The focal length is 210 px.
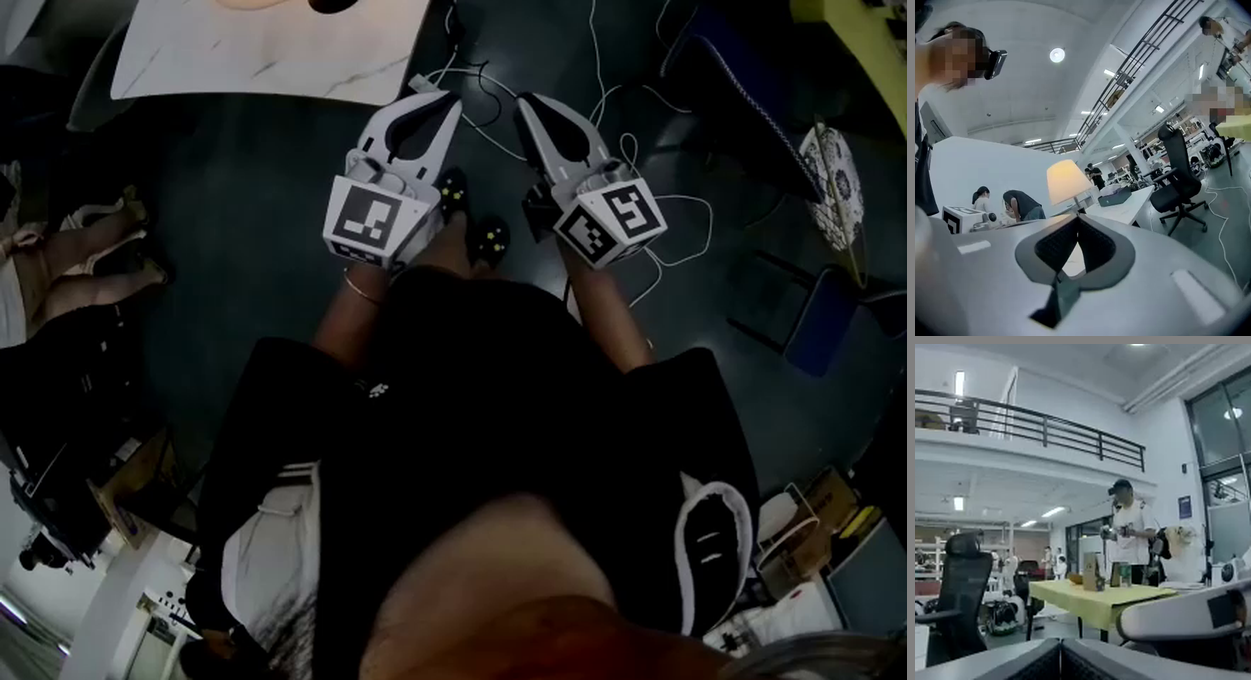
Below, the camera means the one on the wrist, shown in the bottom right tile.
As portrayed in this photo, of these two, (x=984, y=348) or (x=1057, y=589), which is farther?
(x=984, y=348)

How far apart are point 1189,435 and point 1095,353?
292.4cm

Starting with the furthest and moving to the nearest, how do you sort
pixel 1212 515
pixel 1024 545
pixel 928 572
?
pixel 1024 545 → pixel 1212 515 → pixel 928 572

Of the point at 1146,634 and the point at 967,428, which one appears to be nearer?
the point at 1146,634

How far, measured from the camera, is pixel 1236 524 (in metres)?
3.602

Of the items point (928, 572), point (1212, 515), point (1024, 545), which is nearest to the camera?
point (928, 572)

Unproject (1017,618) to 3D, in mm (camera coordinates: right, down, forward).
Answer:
(-827, 1360, 2407)

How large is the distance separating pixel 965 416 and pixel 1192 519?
460.9 centimetres

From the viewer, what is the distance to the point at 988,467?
9.901 ft

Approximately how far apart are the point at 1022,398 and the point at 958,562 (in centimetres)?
371.2

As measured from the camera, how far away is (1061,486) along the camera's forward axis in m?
4.457

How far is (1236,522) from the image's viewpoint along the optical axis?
3611 millimetres

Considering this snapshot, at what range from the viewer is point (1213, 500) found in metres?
4.078

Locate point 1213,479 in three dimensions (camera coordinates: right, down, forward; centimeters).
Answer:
(267.8, -70.0, 410.3)

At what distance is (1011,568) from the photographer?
9.995 ft

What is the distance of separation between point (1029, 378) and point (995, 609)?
172.64 inches

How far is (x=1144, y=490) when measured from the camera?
4824 millimetres

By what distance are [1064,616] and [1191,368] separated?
17.655 ft

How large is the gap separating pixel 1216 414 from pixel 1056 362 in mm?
3579

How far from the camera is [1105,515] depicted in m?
6.521

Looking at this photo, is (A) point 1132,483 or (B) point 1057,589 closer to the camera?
(B) point 1057,589

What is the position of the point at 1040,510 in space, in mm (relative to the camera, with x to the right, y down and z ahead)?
(-1165, -50, 5821)

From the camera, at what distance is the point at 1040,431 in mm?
3831
